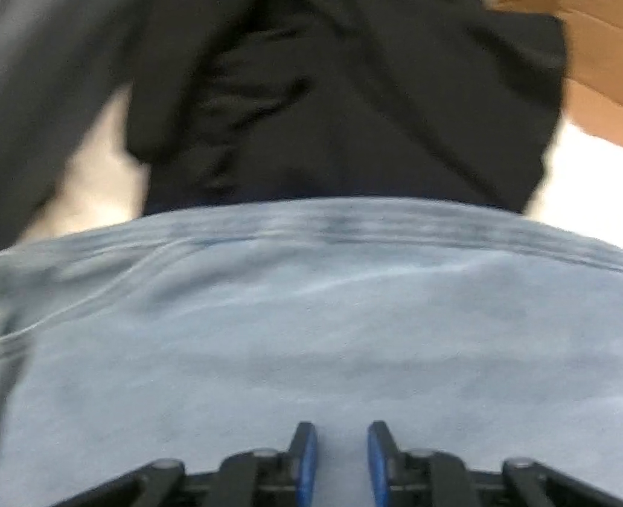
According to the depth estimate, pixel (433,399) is 15.2 cm from the camera.
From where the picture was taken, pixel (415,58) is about 22.2 cm away.
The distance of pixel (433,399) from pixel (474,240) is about 7.8 cm.
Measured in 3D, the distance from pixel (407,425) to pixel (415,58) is 18.8 cm.
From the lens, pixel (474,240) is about 19.2 cm away.
